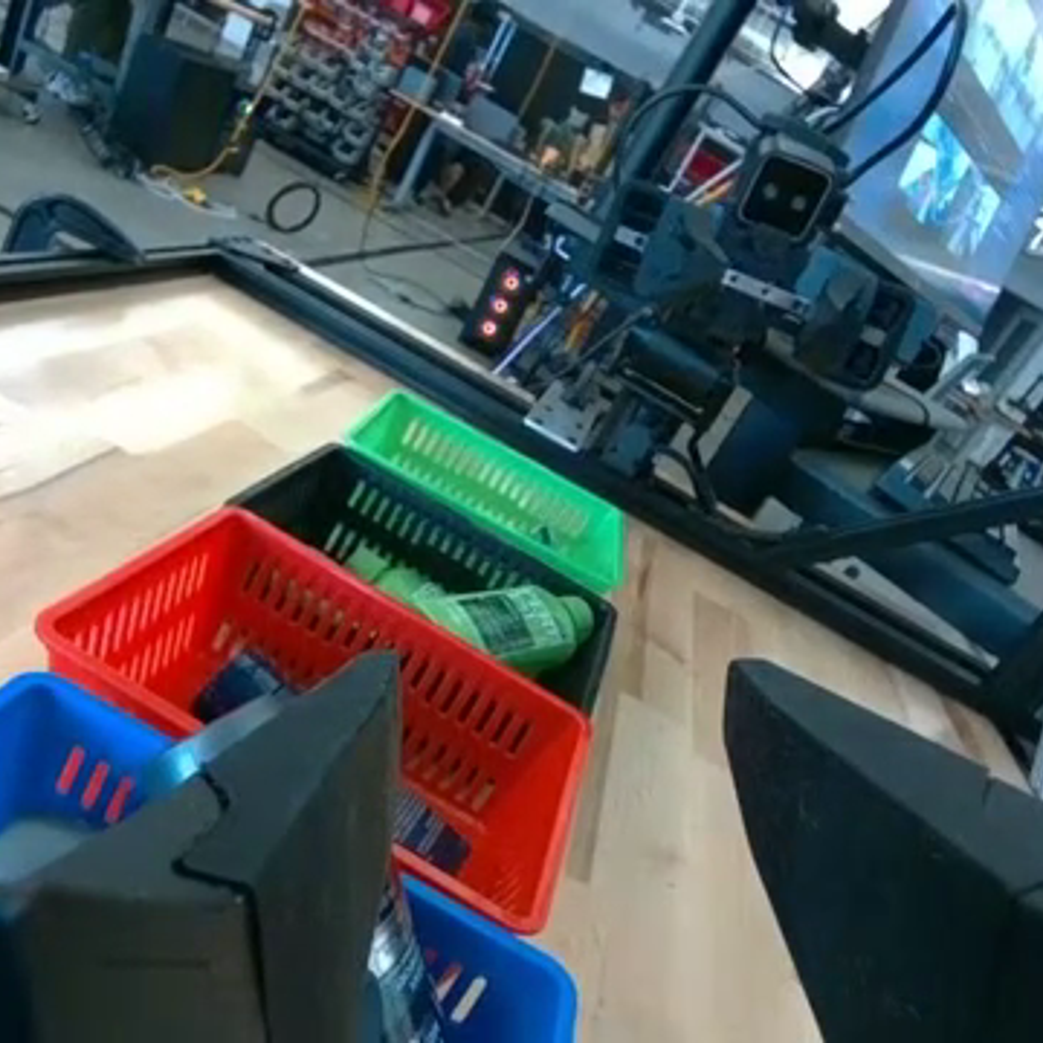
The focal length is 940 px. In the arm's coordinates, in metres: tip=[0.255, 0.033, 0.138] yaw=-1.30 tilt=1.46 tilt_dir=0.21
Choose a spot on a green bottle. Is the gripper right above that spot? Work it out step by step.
Green bottle: at (525, 624)
Spot straight below the gripper: below the picture
Offset right in the picture ≈ 0.067 m
Offset up in the picture ≈ 0.220 m
Picture right, in the arm's axes = (cos(yaw), sin(yaw)) = (cos(-1.30), sin(-1.30)) = (0.267, -0.964)
Picture up, in the arm's axes = (-sin(yaw), cos(yaw)) = (0.964, 0.267)
Move = offset right × picture right + offset up × picture up = 0.067 × (0.267, -0.964) + 0.220 × (0.964, 0.267) = (0.230, -0.006) m
New position = tip + move = (0.255, 0.033) + (0.230, -0.006) = (0.485, 0.027) m
Length of the move = √(0.230² + (-0.006)²) = 0.230 m
Lined up (within 0.02 m)? 0.230 ≥ 0.02, so no
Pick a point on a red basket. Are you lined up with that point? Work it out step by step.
Red basket: at (230, 589)
Spot straight below the gripper: below the picture
Offset right in the picture ≈ -0.041 m
Offset up in the picture ≈ 0.204 m
Picture right, in the arm's axes = (cos(yaw), sin(yaw)) = (cos(-1.30), sin(-1.30)) = (0.267, -0.964)
Picture up, in the arm's axes = (-sin(yaw), cos(yaw)) = (0.964, 0.267)
Move = offset right × picture right + offset up × picture up = -0.041 × (0.267, -0.964) + 0.204 × (0.964, 0.267) = (0.186, 0.094) m
New position = tip + move = (0.255, 0.033) + (0.186, 0.094) = (0.441, 0.127) m
Length of the move = √(0.186² + 0.094²) = 0.208 m
Lined up (within 0.02 m)? 0.208 ≥ 0.02, so no
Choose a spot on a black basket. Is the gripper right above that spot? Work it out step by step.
Black basket: at (340, 502)
Spot straight below the gripper: below the picture
Offset right in the picture ≈ -0.011 m
Offset up in the picture ≈ 0.303 m
Picture right, in the arm's axes = (cos(yaw), sin(yaw)) = (cos(-1.30), sin(-1.30)) = (0.267, -0.964)
Picture up, in the arm's axes = (-sin(yaw), cos(yaw)) = (0.964, 0.267)
Move = offset right × picture right + offset up × picture up = -0.011 × (0.267, -0.964) + 0.303 × (0.964, 0.267) = (0.289, 0.092) m
New position = tip + move = (0.255, 0.033) + (0.289, 0.092) = (0.544, 0.125) m
Length of the move = √(0.289² + 0.092²) = 0.303 m
Lined up (within 0.02 m)? 0.303 ≥ 0.02, so no
